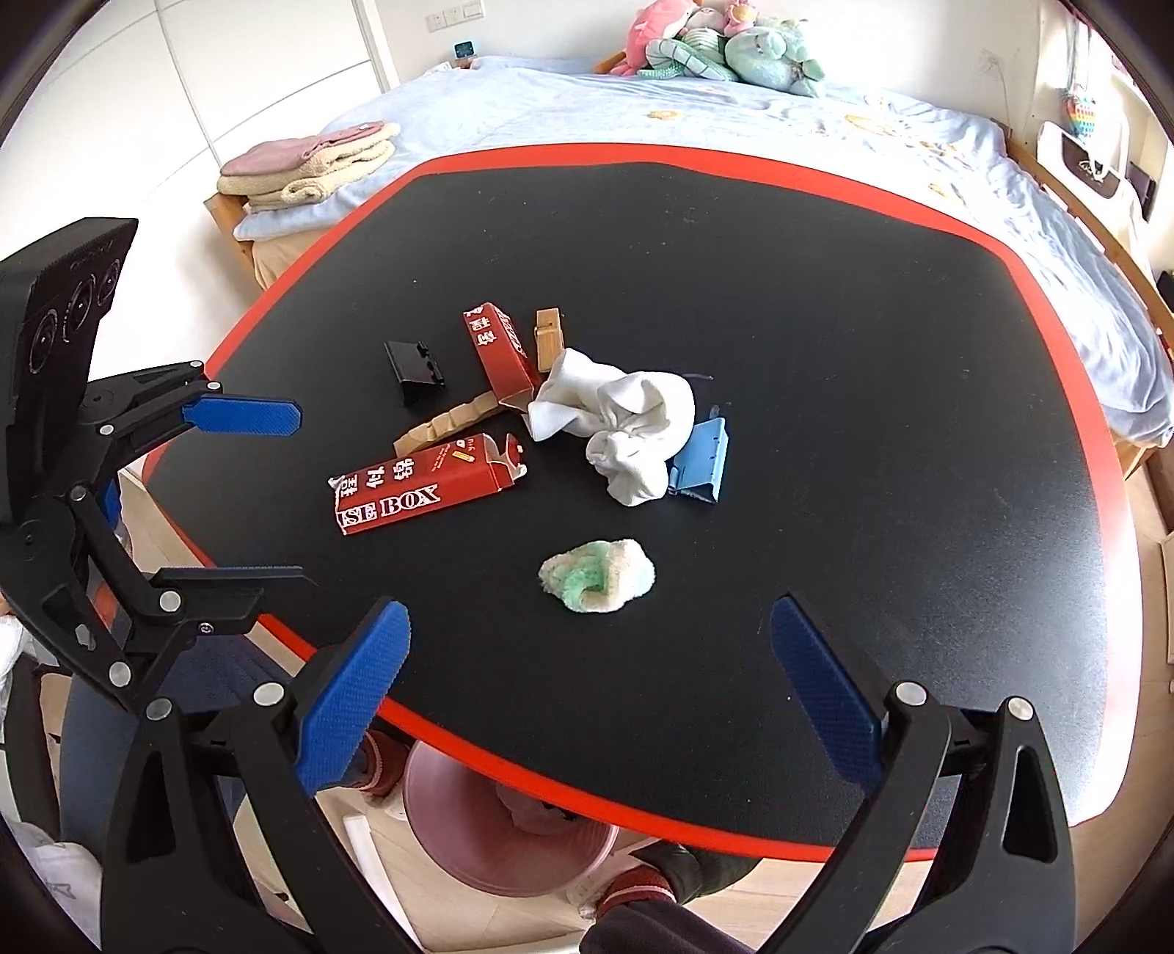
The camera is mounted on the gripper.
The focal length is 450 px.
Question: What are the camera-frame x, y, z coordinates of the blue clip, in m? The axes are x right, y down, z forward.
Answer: (0.044, -0.006, 0.168)

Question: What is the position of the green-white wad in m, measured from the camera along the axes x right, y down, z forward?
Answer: (0.004, 0.032, 0.146)

